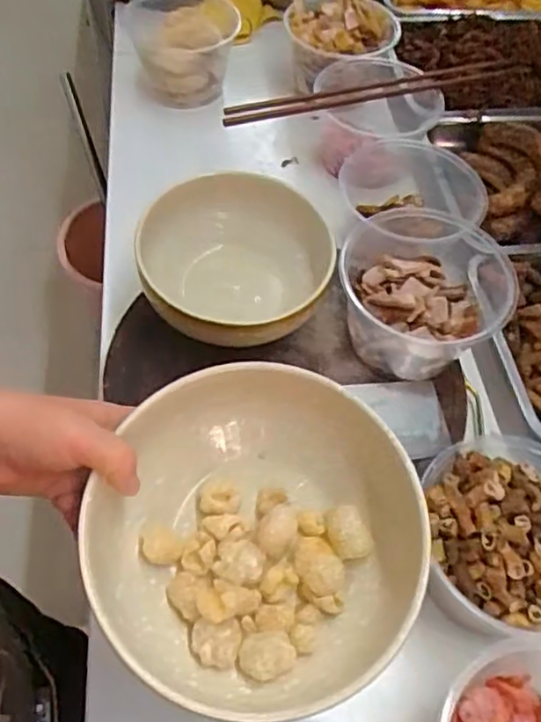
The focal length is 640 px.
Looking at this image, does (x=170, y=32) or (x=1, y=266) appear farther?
(x=1, y=266)

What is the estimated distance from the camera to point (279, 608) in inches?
16.37

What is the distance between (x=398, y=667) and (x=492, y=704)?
3.27 inches

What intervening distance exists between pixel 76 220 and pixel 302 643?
4.615 ft

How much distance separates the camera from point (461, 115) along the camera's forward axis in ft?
3.051

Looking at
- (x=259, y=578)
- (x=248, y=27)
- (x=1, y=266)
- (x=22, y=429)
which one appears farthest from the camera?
(x=1, y=266)

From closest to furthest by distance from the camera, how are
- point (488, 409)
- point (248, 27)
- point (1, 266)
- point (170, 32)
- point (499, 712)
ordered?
point (499, 712)
point (488, 409)
point (170, 32)
point (248, 27)
point (1, 266)

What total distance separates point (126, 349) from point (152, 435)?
30.8 cm

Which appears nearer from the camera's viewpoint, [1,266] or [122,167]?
[122,167]

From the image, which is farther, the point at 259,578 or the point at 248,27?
the point at 248,27

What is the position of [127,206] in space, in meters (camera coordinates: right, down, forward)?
(-0.270, -0.291, 1.189)

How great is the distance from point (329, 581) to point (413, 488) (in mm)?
79

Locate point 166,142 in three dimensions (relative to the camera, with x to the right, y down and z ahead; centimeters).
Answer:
(-17.0, -35.8, 102.9)

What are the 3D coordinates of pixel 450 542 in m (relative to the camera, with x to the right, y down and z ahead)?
(0.150, 0.151, 0.545)

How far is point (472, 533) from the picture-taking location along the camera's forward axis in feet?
1.793

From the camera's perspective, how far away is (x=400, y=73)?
0.906 m

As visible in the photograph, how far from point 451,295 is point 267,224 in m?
0.215

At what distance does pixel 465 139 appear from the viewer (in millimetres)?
930

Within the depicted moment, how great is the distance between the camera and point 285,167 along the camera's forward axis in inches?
35.37

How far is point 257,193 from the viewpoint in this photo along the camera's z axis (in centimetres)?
69.6

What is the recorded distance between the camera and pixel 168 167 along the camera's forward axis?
3.521 ft

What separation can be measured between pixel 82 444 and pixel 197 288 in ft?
1.271

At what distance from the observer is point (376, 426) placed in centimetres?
42.3
